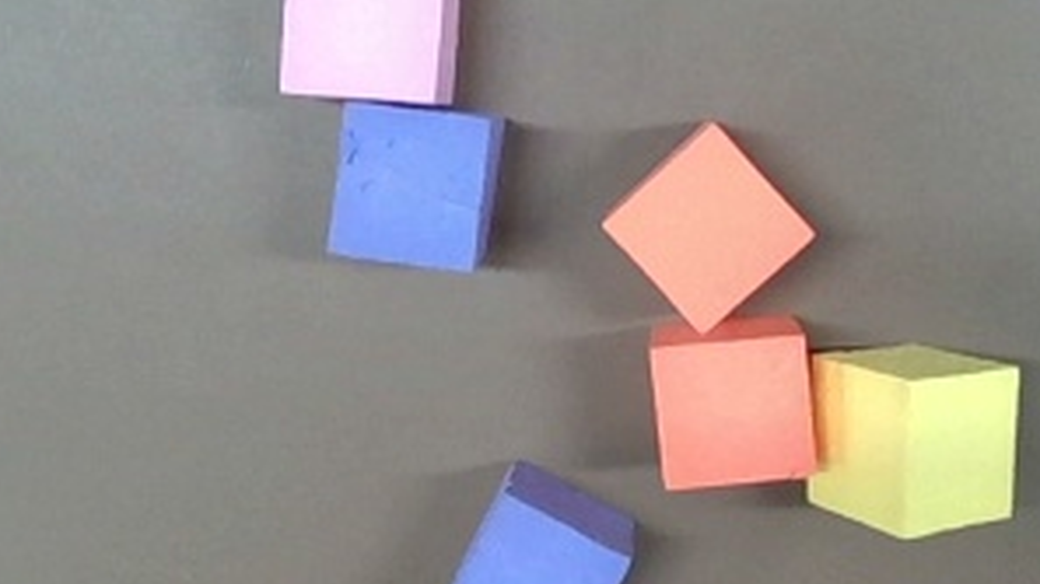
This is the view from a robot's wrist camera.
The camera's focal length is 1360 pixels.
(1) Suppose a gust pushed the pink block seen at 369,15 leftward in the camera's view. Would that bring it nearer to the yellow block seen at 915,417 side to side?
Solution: No
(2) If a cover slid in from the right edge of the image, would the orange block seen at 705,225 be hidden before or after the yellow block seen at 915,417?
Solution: After
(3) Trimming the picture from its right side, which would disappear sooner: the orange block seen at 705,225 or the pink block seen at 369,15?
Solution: The orange block
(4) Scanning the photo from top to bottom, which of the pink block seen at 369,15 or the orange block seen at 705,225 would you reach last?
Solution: The orange block
